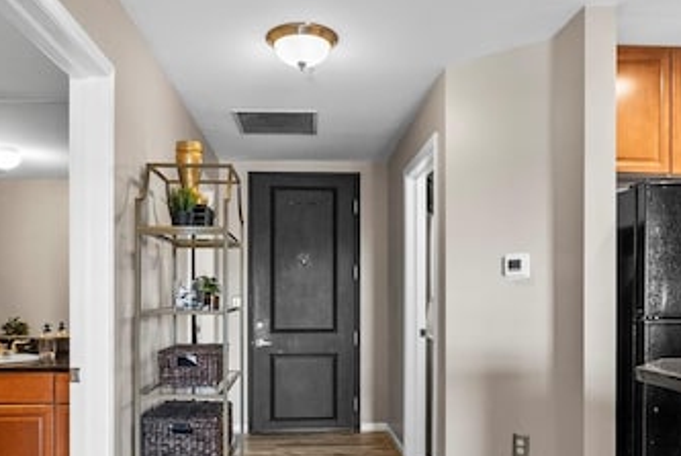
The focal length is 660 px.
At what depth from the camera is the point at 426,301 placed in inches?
190

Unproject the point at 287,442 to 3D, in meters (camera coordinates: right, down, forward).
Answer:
(-0.43, 1.75, 5.21)

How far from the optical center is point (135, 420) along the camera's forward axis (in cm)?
259

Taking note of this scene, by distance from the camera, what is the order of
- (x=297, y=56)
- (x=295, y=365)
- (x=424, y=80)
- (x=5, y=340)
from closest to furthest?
1. (x=297, y=56)
2. (x=424, y=80)
3. (x=5, y=340)
4. (x=295, y=365)

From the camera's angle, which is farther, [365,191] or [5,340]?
[365,191]

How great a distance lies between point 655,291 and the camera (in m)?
2.61

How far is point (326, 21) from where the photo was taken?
9.75ft

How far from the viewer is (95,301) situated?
93.1 inches

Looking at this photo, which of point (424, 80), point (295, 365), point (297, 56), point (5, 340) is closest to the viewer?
point (297, 56)

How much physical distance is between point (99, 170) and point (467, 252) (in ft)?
5.96

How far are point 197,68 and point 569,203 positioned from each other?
1.97m

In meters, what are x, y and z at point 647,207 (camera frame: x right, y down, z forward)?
(1.19, -0.07, 2.64)

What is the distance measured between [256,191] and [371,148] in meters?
1.08

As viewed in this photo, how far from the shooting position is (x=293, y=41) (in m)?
2.93

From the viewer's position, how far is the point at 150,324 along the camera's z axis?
10.1 ft

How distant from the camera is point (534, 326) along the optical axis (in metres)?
3.13

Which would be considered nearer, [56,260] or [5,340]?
[5,340]

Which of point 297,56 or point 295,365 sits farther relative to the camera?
point 295,365

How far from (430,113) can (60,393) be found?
253 cm

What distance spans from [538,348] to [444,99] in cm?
136

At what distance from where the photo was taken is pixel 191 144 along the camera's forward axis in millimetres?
2987

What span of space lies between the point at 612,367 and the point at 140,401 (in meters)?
1.96

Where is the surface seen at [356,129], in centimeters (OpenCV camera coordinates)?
(11, -68, 481)
